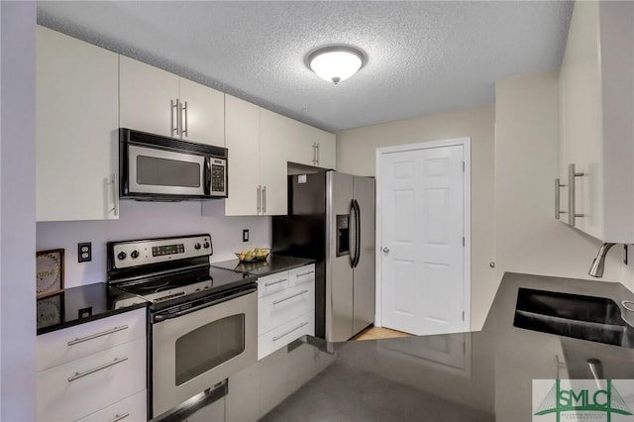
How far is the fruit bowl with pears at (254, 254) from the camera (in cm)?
275.0
